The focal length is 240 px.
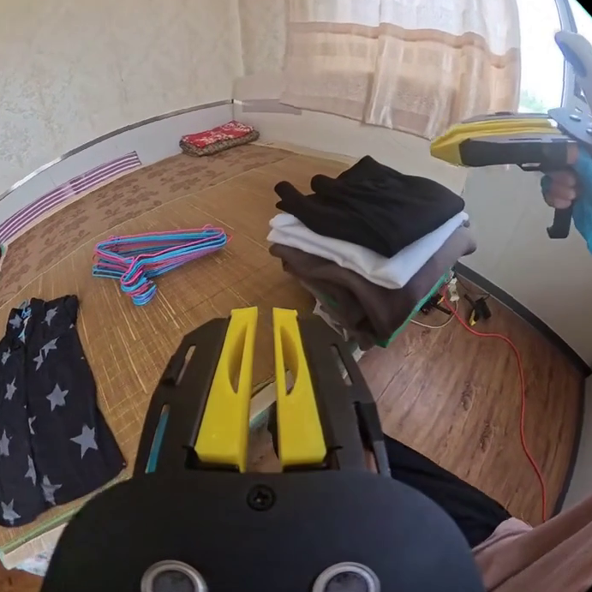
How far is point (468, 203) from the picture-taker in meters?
1.03

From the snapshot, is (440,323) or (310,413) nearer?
(310,413)

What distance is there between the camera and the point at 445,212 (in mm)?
330

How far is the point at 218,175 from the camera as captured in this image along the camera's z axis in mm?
1096

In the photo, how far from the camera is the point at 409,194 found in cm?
35.5

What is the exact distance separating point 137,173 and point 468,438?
2252 millimetres

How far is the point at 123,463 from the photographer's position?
26.2 cm

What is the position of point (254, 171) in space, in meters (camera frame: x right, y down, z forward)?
(-0.190, -0.614, 1.097)

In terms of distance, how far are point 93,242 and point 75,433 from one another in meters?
0.73

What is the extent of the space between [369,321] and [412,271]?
0.274 ft

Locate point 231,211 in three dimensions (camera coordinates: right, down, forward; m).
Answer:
(-0.223, -0.304, 0.814)

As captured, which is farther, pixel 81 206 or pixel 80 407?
pixel 81 206

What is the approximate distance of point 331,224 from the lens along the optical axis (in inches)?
13.02

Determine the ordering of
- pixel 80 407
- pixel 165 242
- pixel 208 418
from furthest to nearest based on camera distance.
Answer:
pixel 165 242 → pixel 80 407 → pixel 208 418

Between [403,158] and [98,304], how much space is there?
1.40 m

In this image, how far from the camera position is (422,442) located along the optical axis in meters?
0.73

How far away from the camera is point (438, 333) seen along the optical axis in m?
1.04

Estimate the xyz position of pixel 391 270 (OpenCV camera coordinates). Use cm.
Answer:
(11.0, -3.0, 26.7)

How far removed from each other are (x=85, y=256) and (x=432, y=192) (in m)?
1.02

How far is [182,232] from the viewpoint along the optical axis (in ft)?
1.93

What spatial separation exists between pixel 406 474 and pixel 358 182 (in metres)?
0.44

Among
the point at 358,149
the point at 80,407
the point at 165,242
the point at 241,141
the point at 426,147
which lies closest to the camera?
the point at 80,407
